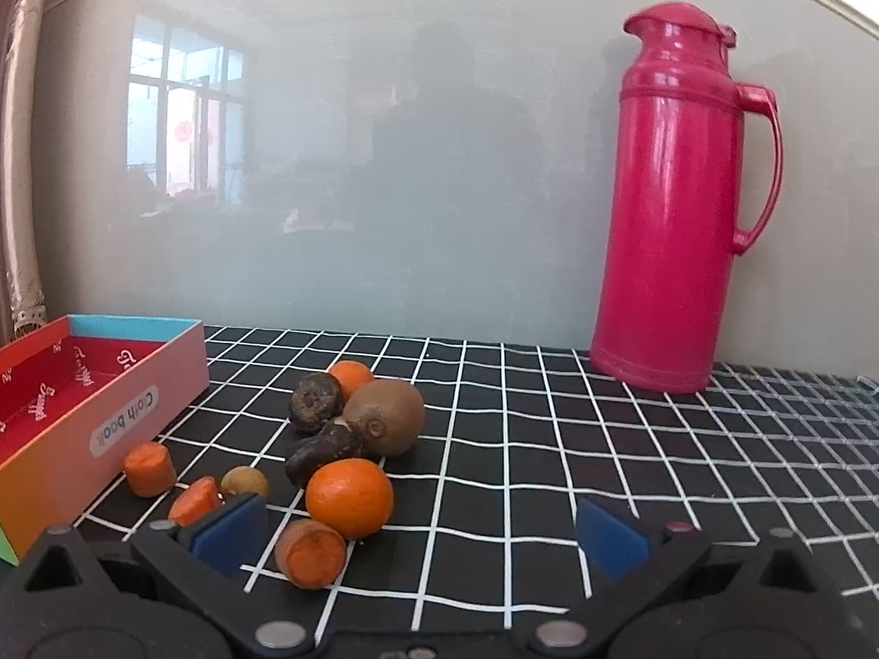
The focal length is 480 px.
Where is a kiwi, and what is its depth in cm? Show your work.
Pixel: (382, 410)
Edges: (364, 384), (413, 444)
Span in pixels = √((413 - 364)² + (444 - 384)²) = 77 px
True span ≈ 4.7 cm
Depth = focal length × true span / span in pixels = 480 × 4.7 / 77 = 29.3 cm
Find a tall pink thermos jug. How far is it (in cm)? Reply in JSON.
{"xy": [674, 237], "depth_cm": 36.3}
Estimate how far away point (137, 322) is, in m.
0.354
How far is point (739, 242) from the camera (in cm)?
35.3
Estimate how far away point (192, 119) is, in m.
0.462
